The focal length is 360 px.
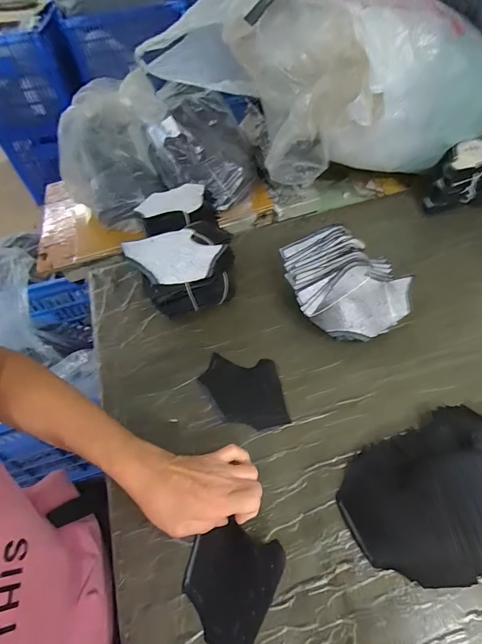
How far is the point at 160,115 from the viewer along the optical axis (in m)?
0.732

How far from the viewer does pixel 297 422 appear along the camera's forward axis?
446 mm

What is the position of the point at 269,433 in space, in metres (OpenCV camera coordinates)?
(0.036, 0.142, 0.440)

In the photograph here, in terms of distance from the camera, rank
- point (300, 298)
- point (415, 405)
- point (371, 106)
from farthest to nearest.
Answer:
point (371, 106) > point (300, 298) > point (415, 405)

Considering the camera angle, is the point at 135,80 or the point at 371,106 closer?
the point at 371,106

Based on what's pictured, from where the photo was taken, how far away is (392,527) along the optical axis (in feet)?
1.131

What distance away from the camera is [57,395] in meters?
0.370

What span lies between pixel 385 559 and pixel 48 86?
2.392 metres

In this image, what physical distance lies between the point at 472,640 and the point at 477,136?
0.758m

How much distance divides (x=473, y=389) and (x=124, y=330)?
50.7 centimetres

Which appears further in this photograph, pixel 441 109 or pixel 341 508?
pixel 441 109

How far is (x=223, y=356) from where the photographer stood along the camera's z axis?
0.517 meters

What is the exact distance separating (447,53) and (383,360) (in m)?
0.479

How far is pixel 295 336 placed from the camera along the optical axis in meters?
0.539

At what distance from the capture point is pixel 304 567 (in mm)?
344

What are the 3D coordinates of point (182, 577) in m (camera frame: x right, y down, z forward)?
(-0.059, 0.258, 0.347)

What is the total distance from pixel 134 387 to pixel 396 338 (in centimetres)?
38.1

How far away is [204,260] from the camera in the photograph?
495mm

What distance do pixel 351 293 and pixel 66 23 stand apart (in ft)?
7.563

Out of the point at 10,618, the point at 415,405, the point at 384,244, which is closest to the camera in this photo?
the point at 10,618

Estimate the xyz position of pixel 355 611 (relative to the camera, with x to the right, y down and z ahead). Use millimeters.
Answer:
(110, 278, 317)

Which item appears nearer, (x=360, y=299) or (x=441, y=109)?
(x=360, y=299)

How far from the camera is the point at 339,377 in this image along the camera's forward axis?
48.3 cm
